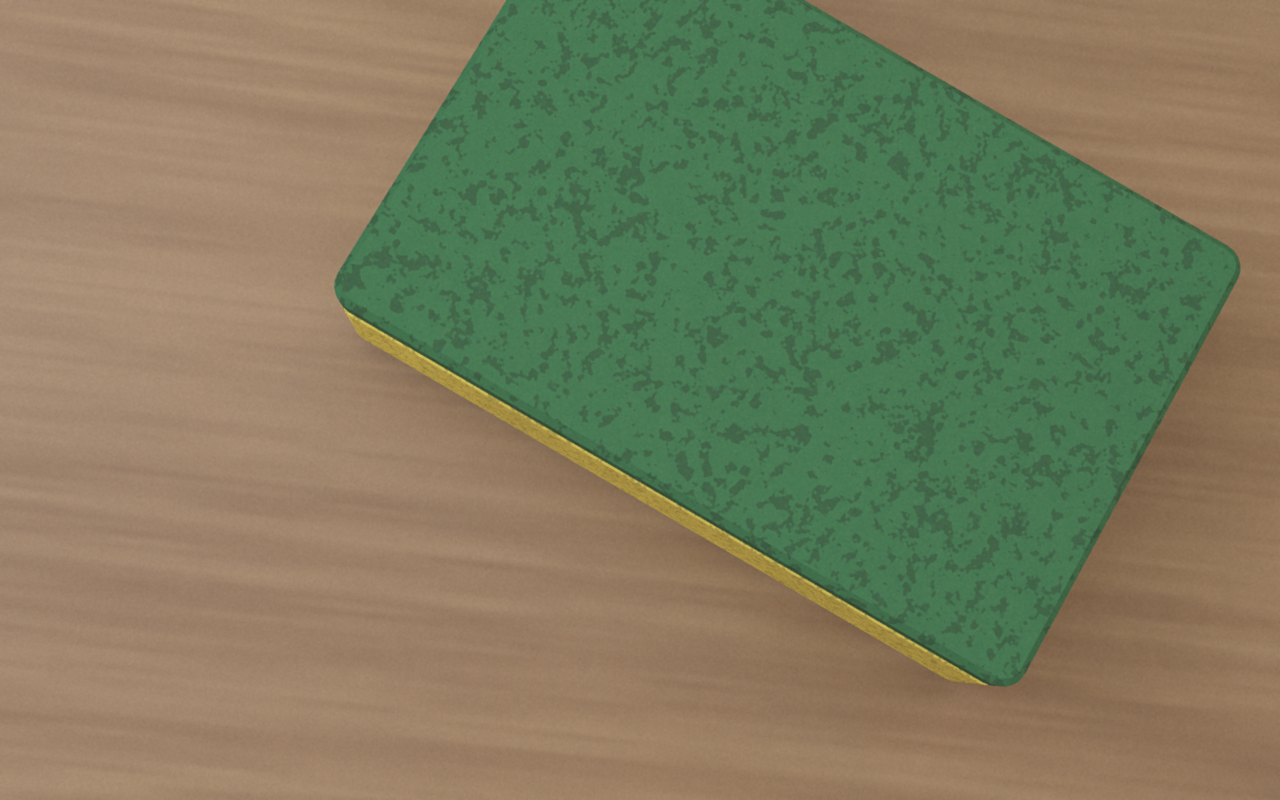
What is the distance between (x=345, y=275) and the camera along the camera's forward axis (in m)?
0.23

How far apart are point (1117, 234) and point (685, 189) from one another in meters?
0.06

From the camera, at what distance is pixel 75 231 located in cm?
26.0

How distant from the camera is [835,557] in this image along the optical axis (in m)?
0.23

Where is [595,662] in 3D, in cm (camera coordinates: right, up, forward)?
(-0.6, -3.6, 25.7)

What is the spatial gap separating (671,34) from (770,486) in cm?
6.0

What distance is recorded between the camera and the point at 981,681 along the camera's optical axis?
236mm

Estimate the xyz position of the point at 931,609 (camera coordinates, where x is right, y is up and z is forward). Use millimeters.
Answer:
(36, -26, 232)

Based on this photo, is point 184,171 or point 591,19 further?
point 184,171

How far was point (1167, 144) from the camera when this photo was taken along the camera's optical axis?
0.890 feet

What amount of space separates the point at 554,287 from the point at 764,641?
0.06 metres

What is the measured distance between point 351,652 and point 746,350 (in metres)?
0.07

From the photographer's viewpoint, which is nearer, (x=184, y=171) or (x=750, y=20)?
(x=750, y=20)

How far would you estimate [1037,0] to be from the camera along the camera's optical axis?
0.27 metres

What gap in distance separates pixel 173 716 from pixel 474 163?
0.283ft

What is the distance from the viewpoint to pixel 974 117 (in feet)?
0.79

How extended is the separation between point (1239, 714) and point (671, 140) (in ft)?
0.37

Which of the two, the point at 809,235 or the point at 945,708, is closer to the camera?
the point at 809,235

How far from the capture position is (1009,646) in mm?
232

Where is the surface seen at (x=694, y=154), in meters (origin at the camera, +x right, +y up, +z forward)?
(0.007, 0.031, 0.237)

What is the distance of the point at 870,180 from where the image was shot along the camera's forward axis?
23.8 cm
